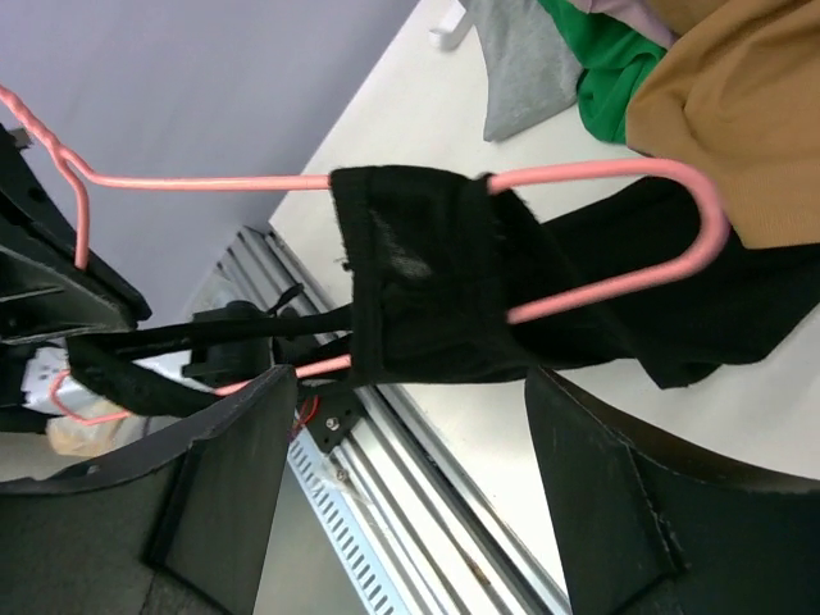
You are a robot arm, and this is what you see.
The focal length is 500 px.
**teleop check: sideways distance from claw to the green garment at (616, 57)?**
Right 0.169 m.

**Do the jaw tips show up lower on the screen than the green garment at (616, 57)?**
Yes.

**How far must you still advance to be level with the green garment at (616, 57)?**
Approx. 0.342 m.

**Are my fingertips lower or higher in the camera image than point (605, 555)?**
Higher.

